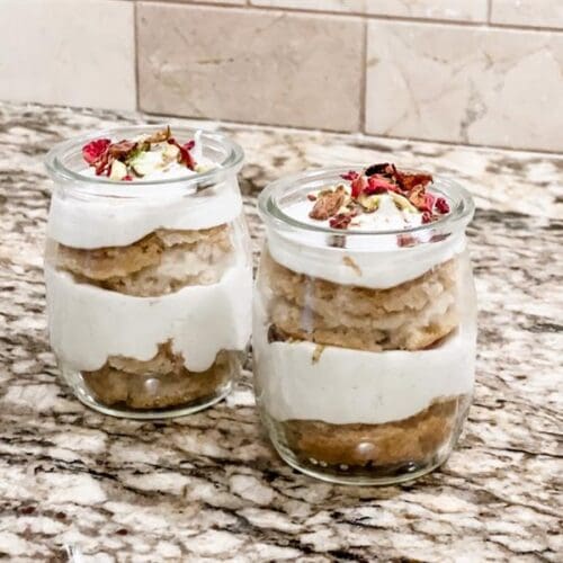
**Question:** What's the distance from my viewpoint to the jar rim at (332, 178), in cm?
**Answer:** It's about 59.8 cm away.

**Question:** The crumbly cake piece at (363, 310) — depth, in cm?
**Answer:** Looks like 54.3 cm.

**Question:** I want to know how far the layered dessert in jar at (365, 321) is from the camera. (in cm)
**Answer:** Depth: 54.3 cm.

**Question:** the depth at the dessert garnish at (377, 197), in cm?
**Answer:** Around 56.3 cm.

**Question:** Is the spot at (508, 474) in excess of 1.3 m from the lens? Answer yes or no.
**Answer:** No.

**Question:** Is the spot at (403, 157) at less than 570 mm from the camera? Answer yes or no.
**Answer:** No.

